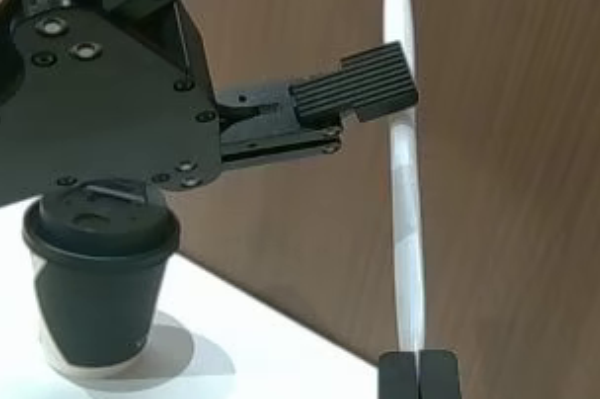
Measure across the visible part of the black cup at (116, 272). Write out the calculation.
Actual size ≈ 7.5 cm
Edge pixels: (36, 290), (167, 262)
Size in pixels = √((167 - 36)² + (290 - 262)²) = 134 px
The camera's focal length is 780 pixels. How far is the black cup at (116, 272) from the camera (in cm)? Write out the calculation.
Depth = focal length × actual size / size in pixels = 780 × 7.5 / 134 = 43.7 cm
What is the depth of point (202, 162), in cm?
21.6
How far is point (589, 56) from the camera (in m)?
0.419
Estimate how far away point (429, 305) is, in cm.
51.5
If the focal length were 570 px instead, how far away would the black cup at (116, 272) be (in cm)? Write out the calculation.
Depth = focal length × actual size / size in pixels = 570 × 7.5 / 134 = 31.9 cm
